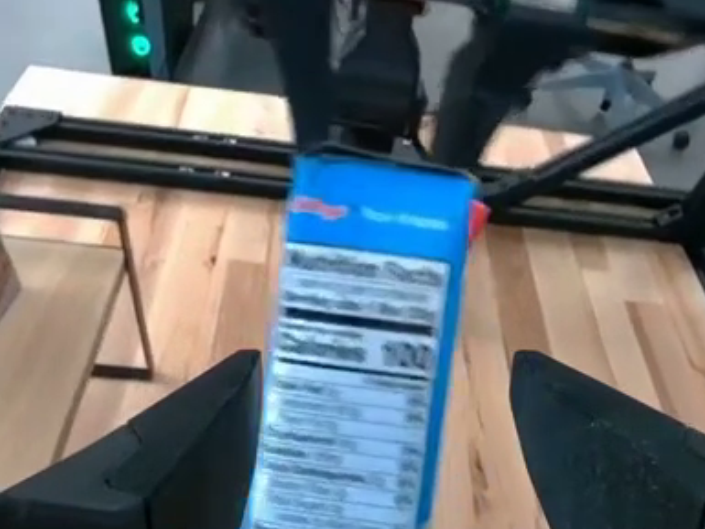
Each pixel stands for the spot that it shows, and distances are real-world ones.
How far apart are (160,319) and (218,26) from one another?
215.5 centimetres

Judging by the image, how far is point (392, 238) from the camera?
12.7cm

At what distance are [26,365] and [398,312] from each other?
0.813 feet

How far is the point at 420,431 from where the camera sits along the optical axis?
0.128 meters

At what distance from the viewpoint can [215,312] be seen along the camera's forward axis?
516 mm

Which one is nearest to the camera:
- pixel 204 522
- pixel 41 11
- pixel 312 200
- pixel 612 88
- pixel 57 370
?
pixel 204 522

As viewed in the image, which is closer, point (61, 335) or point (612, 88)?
point (61, 335)

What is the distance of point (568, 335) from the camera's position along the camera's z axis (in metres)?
0.552

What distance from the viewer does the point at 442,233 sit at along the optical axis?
12.9 centimetres

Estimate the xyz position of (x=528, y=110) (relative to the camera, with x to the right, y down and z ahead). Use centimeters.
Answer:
(68.5, -60.0, 233.7)

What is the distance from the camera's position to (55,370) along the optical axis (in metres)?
0.297

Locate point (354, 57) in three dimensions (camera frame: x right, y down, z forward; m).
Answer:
(0.001, -0.177, 0.511)

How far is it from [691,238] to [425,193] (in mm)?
629

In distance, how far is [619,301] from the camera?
23.29 inches

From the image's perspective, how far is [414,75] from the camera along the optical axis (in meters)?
0.515

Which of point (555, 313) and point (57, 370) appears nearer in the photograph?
point (57, 370)

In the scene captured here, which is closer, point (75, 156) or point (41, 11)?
point (75, 156)

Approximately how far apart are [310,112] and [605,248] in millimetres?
553

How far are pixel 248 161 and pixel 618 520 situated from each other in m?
0.600

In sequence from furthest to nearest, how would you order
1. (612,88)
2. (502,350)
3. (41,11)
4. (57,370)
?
(41,11) > (612,88) > (502,350) > (57,370)

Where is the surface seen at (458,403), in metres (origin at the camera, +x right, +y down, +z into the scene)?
(0.087, 0.115, 0.488)

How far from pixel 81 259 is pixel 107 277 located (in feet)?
0.069

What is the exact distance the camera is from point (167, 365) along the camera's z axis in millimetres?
474
